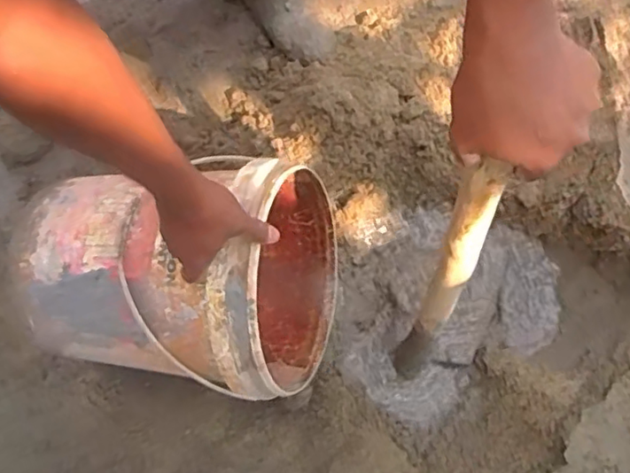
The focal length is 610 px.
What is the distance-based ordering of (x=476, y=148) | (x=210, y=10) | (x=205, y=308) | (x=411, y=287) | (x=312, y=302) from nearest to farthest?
(x=476, y=148), (x=205, y=308), (x=312, y=302), (x=411, y=287), (x=210, y=10)

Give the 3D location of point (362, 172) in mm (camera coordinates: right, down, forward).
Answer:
(78, -104, 992)

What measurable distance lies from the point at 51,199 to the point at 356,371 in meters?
0.526

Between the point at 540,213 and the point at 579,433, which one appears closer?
the point at 579,433

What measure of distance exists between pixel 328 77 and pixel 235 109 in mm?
184

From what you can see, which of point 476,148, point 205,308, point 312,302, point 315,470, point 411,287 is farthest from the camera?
point 411,287

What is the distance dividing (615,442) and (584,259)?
0.932 ft

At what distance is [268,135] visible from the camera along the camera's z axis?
40.43 inches

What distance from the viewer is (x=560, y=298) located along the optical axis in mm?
994

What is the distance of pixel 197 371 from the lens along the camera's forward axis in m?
0.723

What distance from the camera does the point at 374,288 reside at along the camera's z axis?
103.0cm

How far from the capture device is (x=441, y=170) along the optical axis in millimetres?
983

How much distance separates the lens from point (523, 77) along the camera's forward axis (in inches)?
14.64

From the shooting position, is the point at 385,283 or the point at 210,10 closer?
the point at 385,283

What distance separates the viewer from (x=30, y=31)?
374mm

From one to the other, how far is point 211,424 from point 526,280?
55.6cm

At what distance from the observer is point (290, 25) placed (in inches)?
43.37

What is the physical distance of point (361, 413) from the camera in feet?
3.072

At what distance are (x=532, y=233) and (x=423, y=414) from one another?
13.48 inches

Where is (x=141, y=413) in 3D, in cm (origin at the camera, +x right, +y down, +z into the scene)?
(-25.7, 26.1, 89.2)

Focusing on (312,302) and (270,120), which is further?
(270,120)

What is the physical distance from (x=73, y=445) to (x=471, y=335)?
641 millimetres

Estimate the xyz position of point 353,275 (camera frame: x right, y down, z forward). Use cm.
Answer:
(6.5, 6.6, 100.8)
